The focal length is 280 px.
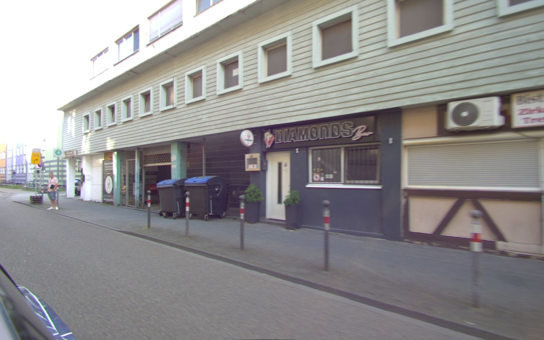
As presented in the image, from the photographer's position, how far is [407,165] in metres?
6.28

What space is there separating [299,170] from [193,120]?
4.87m

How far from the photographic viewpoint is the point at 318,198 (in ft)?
24.8

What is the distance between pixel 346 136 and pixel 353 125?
1.09ft

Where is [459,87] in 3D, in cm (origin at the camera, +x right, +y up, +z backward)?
(365, 150, -538)

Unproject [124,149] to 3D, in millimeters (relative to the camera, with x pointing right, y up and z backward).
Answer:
(-7637, 1011, -15095)

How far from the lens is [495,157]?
17.4ft

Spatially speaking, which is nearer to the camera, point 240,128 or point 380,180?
point 380,180

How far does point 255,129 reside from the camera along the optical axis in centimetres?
901

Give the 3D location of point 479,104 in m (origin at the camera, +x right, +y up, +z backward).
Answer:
(3.86, 1.14, -5.16)

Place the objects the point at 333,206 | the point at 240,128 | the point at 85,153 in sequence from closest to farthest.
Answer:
1. the point at 333,206
2. the point at 240,128
3. the point at 85,153

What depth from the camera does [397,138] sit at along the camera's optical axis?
6260mm

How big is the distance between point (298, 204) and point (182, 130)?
578 centimetres

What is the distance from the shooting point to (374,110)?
651 centimetres

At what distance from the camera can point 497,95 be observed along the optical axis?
5233 millimetres

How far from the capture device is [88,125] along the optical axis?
1739 centimetres

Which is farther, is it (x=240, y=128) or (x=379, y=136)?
(x=240, y=128)

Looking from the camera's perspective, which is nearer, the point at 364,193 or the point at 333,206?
the point at 364,193

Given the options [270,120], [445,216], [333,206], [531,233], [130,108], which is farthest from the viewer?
[130,108]

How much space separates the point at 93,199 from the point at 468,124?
20.2 metres

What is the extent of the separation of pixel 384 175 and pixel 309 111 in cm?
243

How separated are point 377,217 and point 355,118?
92.6 inches

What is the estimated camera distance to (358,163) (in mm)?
7087
